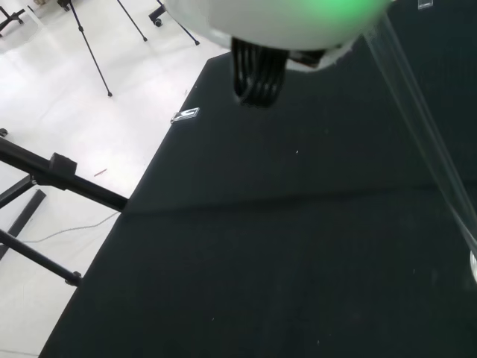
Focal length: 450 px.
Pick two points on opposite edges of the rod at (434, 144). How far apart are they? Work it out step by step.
Actual size ≈ 2.2 cm
Endpoints: (420, 152), (443, 141)
Size in the image = √((443 - 420)² + (152 - 141)²) = 25 px
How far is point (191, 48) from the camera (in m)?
2.844
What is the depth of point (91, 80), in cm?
332.6
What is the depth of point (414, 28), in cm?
54.9
